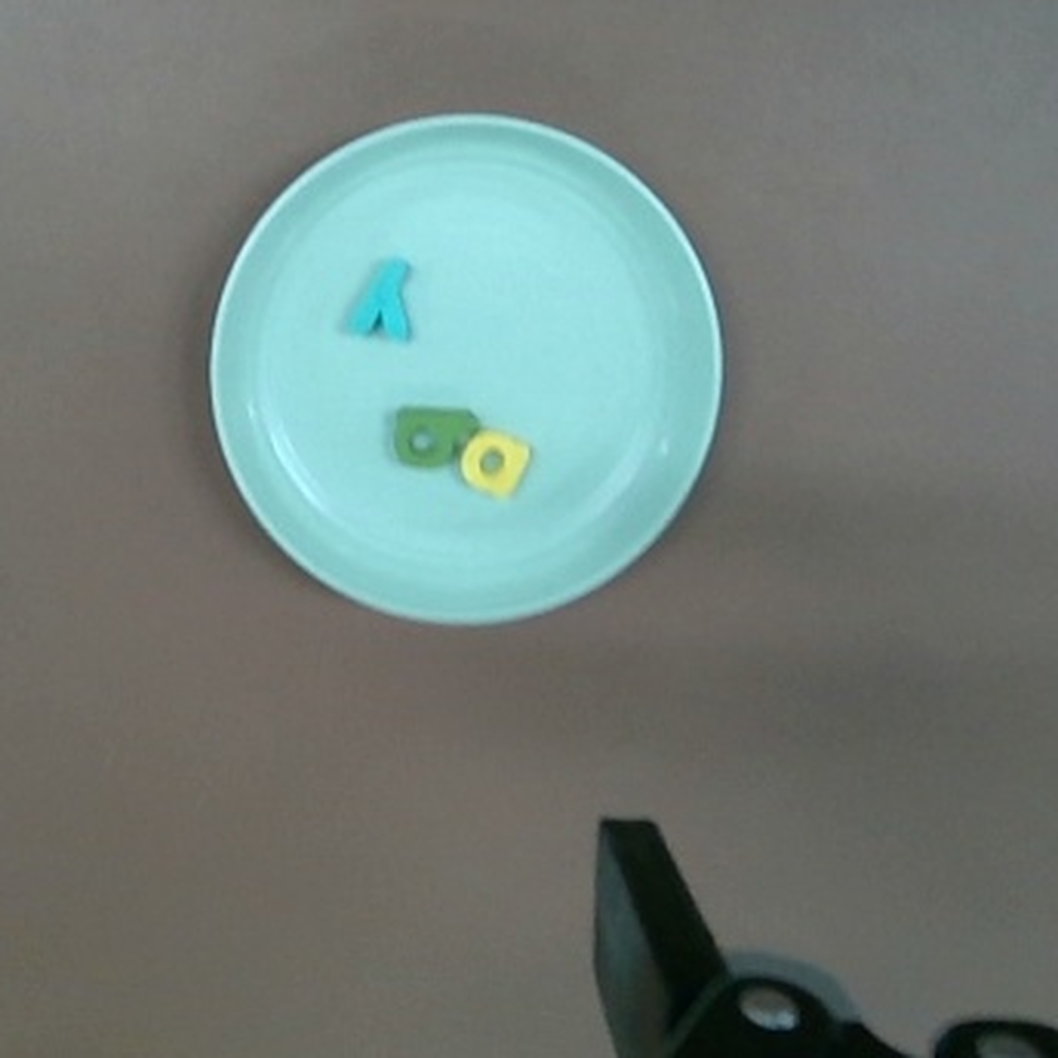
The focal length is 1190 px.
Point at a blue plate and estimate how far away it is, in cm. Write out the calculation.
Position in the image: (558, 293)
Edges: (213, 369), (721, 369)
Size in pixels = 721 - 213 = 508 px
Actual size ≈ 19.7 cm
Distance from the camera = focal length · actual size / size in pixels = 1190 · 19.7 / 508 = 46.1 cm
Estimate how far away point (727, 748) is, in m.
0.516
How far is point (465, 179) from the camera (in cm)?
46.5
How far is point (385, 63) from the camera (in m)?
0.465
